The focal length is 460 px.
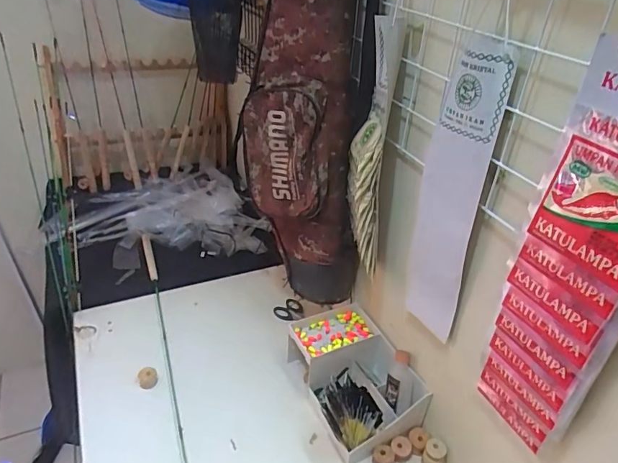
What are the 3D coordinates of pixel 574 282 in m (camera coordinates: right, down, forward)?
(0.238, 0.045, 0.405)

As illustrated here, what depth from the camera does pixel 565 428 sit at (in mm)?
475

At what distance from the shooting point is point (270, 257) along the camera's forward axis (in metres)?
1.10

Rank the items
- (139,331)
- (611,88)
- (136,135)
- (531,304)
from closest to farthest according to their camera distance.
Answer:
(611,88) < (531,304) < (139,331) < (136,135)

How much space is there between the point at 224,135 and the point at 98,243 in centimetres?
52.5

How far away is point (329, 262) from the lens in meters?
0.80

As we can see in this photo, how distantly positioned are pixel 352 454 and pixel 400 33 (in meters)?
0.62

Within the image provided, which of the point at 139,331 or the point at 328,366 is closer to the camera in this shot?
the point at 328,366

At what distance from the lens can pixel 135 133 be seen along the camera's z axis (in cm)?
130.8

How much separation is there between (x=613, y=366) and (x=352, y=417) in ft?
1.21

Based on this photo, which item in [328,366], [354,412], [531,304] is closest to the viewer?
[531,304]

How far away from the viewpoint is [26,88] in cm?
118.7

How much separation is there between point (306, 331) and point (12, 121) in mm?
953

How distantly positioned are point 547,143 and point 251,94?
455 millimetres

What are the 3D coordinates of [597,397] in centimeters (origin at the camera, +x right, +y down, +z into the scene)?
(28.4, 16.3, 44.4)

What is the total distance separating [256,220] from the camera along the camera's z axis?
120.0 cm

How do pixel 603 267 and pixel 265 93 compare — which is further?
pixel 265 93

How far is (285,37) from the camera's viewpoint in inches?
26.28

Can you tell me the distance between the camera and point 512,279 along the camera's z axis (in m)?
0.47

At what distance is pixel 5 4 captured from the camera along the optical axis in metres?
1.10

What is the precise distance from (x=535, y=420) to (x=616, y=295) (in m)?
0.20

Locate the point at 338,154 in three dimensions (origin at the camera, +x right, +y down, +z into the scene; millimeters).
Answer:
(46, -121, 723)

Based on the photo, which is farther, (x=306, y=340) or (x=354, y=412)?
(x=306, y=340)
